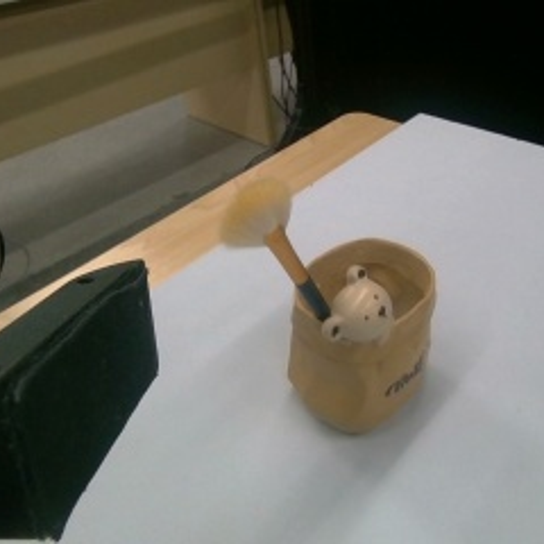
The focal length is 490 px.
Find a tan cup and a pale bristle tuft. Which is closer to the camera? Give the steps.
Tan cup: at (357, 379), depth ≈ 24.6 cm
Pale bristle tuft: at (259, 209), depth ≈ 17.4 cm
Comparison: 17.4 < 24.6
Closer: pale bristle tuft
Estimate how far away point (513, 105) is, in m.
0.961
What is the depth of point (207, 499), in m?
0.253
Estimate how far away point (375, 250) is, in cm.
28.4
